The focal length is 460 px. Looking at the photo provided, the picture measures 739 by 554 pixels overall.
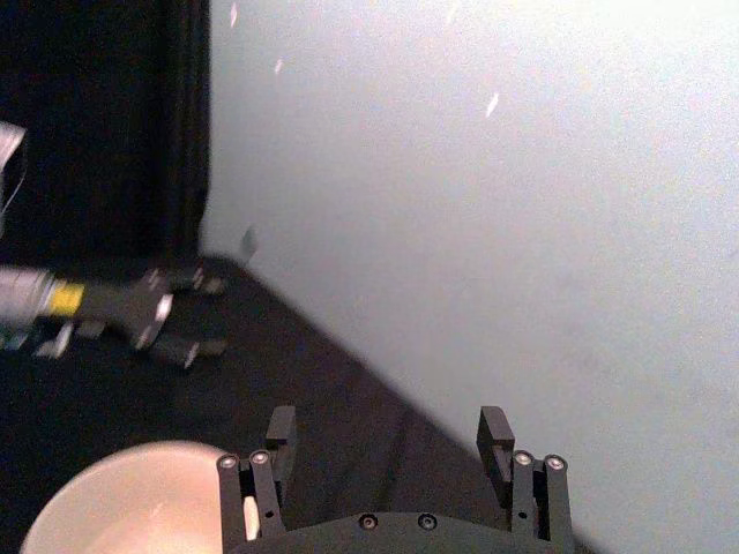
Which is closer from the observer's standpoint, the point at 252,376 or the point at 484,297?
the point at 484,297

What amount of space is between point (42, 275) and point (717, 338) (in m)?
0.54

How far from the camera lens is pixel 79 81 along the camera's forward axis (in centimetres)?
82.2

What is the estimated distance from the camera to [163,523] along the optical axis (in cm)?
33.5

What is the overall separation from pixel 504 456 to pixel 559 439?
0.34 metres

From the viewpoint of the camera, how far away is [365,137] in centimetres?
60.1

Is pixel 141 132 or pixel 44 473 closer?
pixel 44 473

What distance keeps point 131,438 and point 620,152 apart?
1.663ft

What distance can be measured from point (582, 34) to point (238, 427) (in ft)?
1.61

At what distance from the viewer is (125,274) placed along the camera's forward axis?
30.45 inches

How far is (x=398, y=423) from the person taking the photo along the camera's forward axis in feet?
1.72

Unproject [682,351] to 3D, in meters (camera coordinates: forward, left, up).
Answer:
(0.350, -0.245, -0.058)

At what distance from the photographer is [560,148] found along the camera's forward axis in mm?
406

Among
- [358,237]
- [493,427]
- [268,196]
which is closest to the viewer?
[493,427]

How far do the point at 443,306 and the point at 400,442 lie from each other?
0.526ft

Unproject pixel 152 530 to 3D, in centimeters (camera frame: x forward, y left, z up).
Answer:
(32.9, 15.6, -18.5)

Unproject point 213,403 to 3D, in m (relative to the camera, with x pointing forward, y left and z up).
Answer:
(0.503, 0.171, -0.140)

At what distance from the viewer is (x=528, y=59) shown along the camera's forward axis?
1.372ft

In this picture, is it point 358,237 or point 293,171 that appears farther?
point 293,171

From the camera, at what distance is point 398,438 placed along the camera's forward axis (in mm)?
501

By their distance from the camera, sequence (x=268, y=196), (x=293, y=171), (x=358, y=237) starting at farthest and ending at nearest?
(x=268, y=196) > (x=293, y=171) > (x=358, y=237)

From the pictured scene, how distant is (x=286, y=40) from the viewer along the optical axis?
0.71m

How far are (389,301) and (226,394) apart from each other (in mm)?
231
